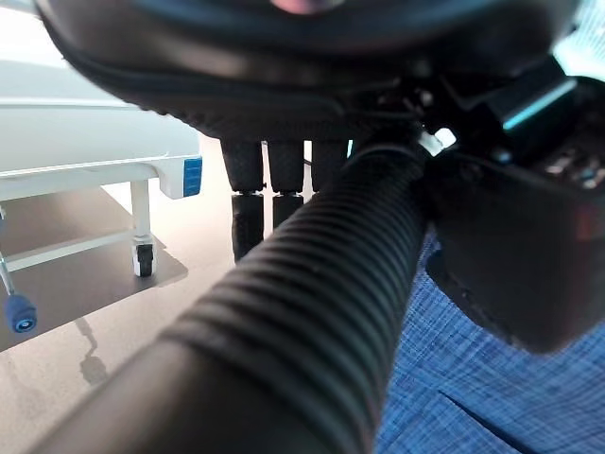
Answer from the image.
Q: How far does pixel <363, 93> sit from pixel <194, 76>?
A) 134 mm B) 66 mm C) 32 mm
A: C
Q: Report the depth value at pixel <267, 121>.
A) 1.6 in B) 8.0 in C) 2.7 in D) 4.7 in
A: C
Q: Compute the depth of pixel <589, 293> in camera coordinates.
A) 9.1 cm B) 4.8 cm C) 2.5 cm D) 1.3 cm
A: B
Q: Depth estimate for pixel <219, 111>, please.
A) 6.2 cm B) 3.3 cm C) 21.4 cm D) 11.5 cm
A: A
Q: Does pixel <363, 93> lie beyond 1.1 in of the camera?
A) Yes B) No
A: A
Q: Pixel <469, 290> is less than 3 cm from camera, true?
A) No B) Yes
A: A
